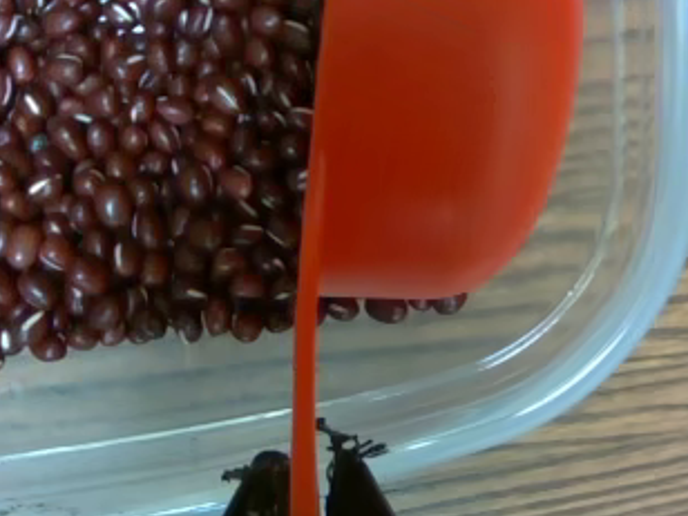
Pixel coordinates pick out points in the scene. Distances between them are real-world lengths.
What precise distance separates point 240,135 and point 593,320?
109mm

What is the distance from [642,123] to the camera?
177mm

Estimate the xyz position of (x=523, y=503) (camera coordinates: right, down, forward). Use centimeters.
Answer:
(5.0, 6.8, 20.6)

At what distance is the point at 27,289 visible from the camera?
0.13 metres

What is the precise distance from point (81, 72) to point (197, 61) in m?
0.02

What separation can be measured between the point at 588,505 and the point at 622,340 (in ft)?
0.17

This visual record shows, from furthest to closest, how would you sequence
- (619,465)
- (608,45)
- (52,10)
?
(619,465) > (608,45) > (52,10)

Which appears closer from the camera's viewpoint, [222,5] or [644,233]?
[222,5]

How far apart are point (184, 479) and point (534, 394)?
0.09 meters

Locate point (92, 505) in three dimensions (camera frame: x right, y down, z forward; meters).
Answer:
(-0.064, 0.063, 0.184)

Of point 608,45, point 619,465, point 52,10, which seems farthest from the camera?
point 619,465

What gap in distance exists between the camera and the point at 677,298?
0.638 ft

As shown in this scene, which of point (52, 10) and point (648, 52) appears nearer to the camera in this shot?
point (52, 10)

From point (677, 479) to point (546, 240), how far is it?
8.7 cm

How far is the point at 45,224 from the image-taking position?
0.13 m

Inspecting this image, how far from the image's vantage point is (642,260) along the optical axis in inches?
7.38

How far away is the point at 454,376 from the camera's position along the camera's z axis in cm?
19.0

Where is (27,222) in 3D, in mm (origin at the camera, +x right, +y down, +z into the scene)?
(-58, -7, 131)

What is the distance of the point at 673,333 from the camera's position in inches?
7.78

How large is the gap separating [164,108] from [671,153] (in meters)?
0.12

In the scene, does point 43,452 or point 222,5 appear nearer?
point 222,5

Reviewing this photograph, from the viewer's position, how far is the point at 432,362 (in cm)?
18.8

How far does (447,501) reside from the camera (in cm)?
20.1
